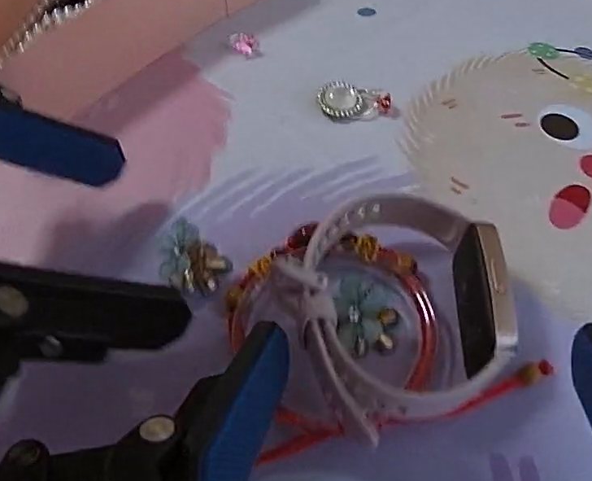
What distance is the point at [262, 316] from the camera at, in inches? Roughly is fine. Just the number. 6
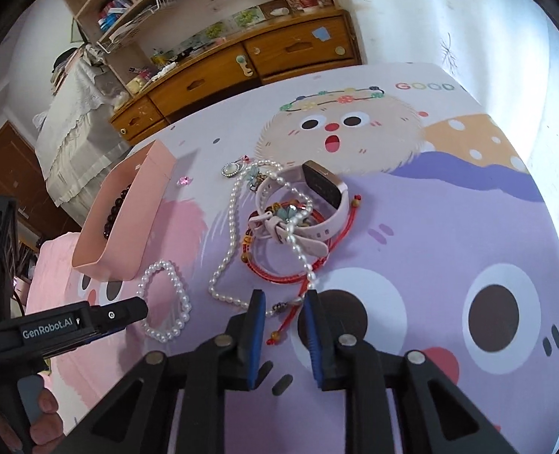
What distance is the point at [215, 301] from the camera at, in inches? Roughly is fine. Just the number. 6
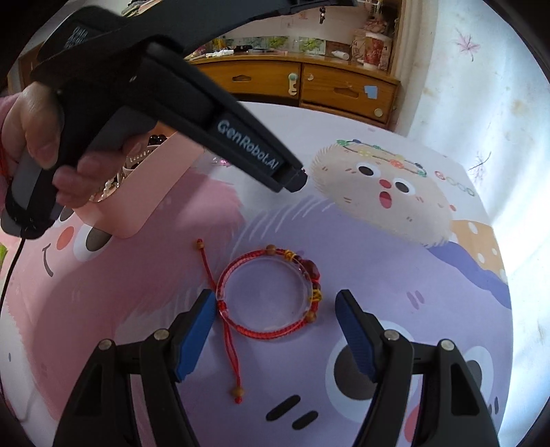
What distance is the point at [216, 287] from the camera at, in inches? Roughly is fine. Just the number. 5
